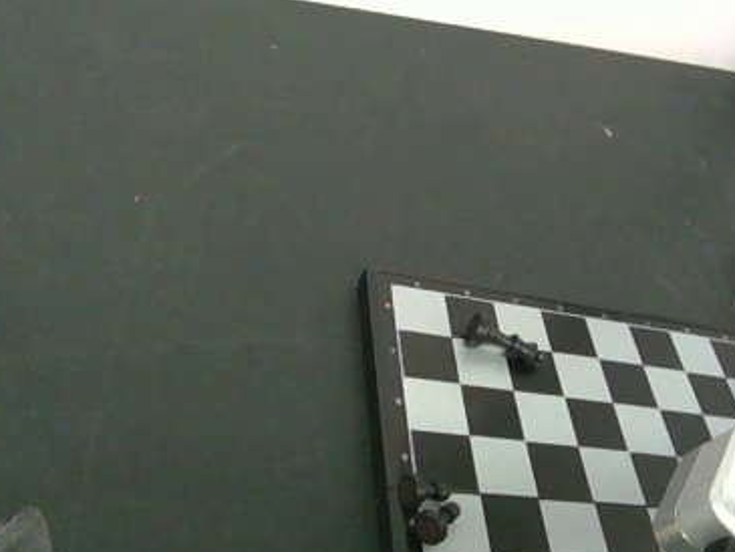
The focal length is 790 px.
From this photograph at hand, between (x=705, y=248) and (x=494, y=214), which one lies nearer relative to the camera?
(x=494, y=214)

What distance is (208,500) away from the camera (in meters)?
0.342

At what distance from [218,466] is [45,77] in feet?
0.943

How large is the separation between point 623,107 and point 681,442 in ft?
1.285

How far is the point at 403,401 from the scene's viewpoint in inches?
15.47

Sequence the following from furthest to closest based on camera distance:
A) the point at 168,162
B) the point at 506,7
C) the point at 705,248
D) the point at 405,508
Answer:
the point at 506,7 > the point at 705,248 > the point at 168,162 > the point at 405,508

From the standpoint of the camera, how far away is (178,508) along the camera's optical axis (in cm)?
33.6

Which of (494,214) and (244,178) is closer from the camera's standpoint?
(244,178)

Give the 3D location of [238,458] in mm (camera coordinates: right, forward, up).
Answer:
(-59, 361, -83)

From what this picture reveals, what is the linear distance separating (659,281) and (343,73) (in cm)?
28.3

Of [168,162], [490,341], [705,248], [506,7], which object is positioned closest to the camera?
[490,341]

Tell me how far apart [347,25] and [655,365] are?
380 mm

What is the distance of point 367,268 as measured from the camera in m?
0.451

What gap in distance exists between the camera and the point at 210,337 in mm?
402

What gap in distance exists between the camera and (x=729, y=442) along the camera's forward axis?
0.211 m

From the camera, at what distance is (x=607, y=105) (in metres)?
0.721

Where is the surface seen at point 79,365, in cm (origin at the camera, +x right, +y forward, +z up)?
(-13.3, 36.8, -4.2)

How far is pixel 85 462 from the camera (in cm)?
33.7

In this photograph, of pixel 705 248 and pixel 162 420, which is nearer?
pixel 162 420

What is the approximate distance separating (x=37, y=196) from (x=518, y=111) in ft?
1.284

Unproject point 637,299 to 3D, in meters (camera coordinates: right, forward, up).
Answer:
(0.186, 0.536, -0.016)

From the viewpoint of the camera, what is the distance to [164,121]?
19.89 inches

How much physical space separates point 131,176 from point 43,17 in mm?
163
